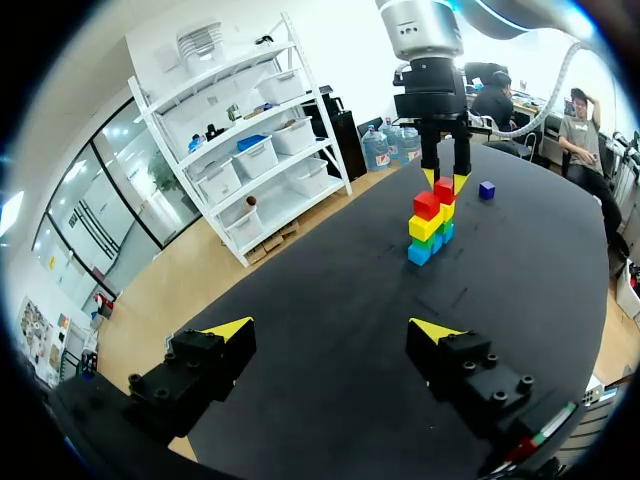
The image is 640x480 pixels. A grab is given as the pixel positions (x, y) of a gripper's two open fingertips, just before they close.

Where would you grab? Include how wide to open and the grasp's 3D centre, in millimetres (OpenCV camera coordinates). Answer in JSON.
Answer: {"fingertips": [[406, 213], [458, 207]], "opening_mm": 86, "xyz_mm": [159, -52, 293]}

